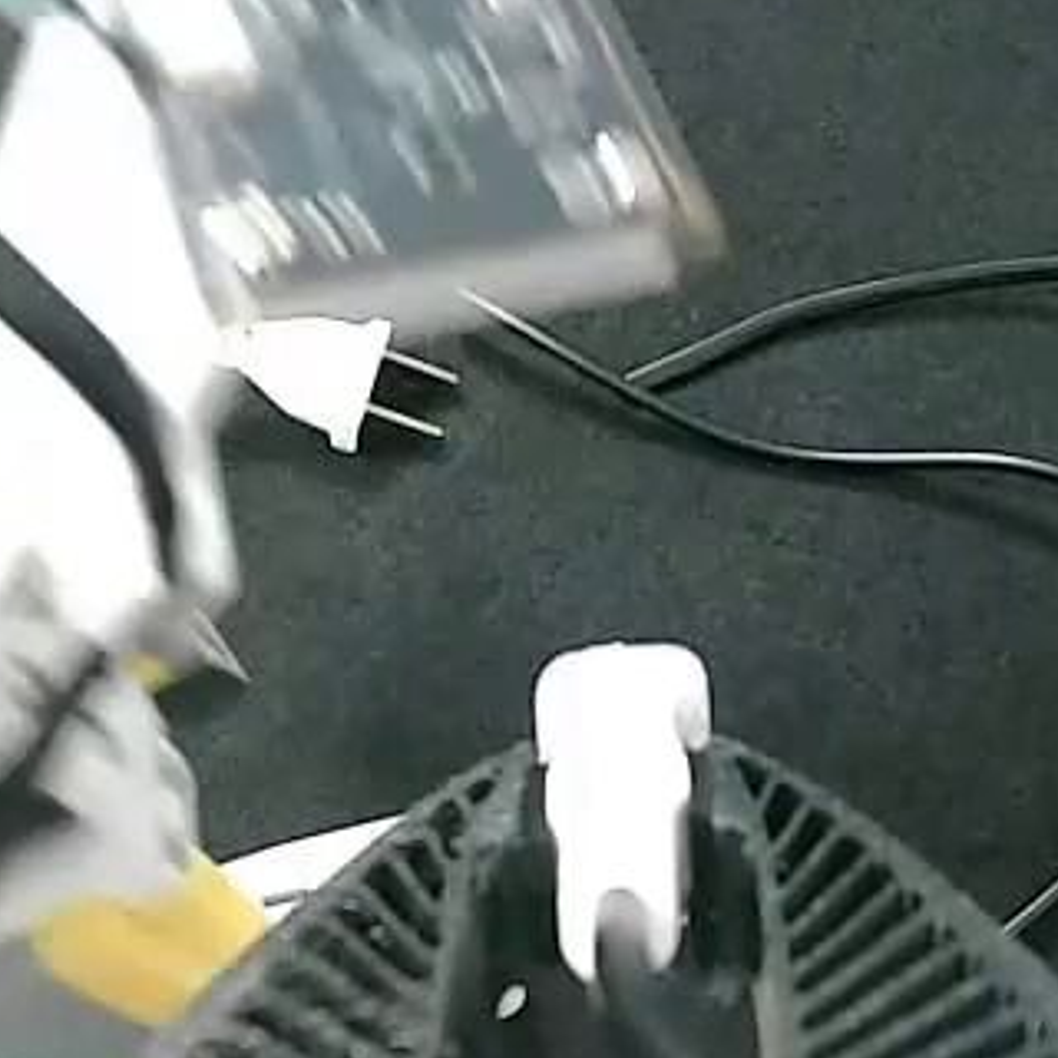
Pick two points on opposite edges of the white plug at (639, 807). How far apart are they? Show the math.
Physical size ≈ 1.2 cm
Endpoints: (546, 815), (691, 804)
Size in pixels = √((691 − 546)² + (815 − 804)²) = 145 px
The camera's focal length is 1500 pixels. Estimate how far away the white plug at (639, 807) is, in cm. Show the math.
Distance = focal length × physical size / size in pixels = 1500 × 1.2 / 145 = 12.4 cm
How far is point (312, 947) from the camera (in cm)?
10.4
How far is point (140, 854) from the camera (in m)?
0.145
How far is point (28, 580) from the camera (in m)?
0.122
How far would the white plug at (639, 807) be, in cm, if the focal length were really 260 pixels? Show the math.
Distance = focal length × physical size / size in pixels = 260 × 1.2 / 145 = 2.2 cm
